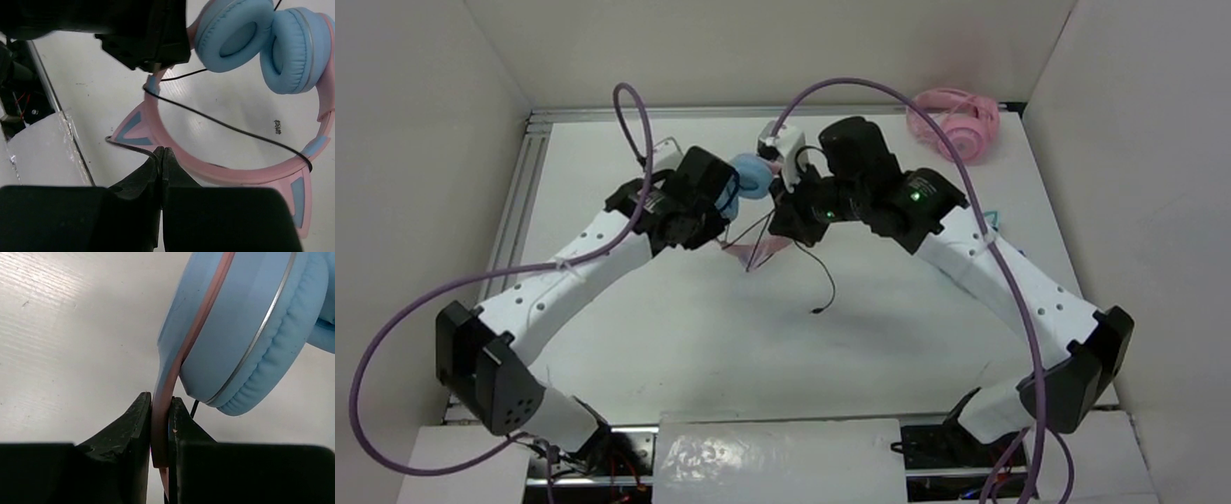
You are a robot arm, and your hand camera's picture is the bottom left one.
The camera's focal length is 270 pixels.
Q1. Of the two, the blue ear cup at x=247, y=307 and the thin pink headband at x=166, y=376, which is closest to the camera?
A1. blue ear cup

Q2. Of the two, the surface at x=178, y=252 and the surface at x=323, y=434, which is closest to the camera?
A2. surface at x=178, y=252

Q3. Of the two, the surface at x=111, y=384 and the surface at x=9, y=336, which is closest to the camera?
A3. surface at x=9, y=336

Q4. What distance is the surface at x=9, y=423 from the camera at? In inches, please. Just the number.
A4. 12.1

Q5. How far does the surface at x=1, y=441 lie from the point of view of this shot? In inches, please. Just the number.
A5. 12.2

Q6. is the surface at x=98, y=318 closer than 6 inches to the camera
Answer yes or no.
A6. no

